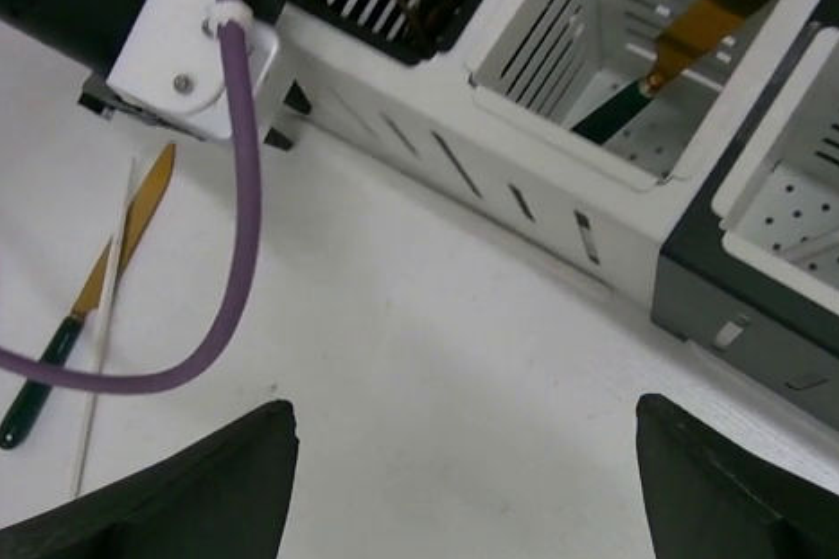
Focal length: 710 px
gripper to the dark handle at pixel (22, 416): go left or go right? Left.
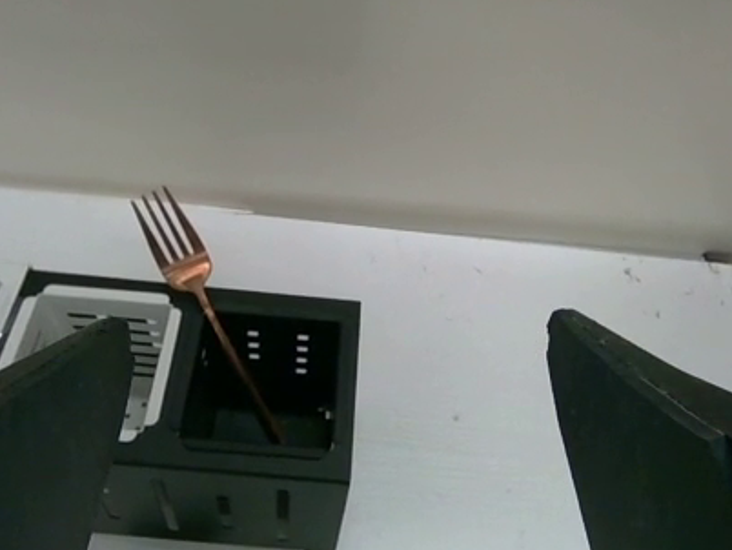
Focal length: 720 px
gripper to the copper-tined fork: go left or go right? Left.
